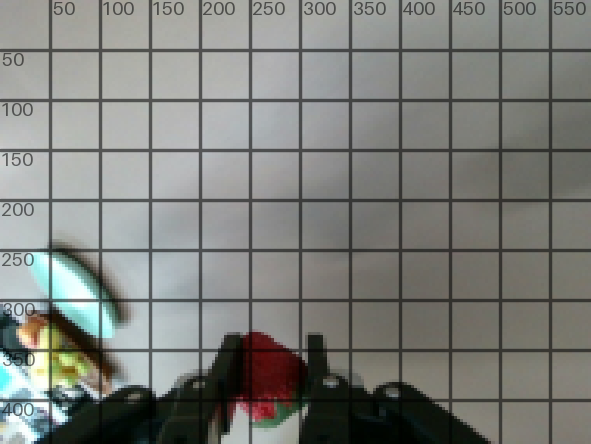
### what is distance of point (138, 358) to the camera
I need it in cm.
Approximately 69.4 cm

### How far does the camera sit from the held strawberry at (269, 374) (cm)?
Approximately 14.8 cm

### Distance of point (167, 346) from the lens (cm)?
Approximately 58.9 cm

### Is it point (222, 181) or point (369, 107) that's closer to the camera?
Point (369, 107)

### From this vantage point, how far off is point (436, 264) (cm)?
Approximately 26.2 cm

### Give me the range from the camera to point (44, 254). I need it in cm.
Approximately 57.1 cm

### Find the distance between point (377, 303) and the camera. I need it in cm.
Approximately 30.8 cm

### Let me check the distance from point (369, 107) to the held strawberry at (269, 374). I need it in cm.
Approximately 17.0 cm

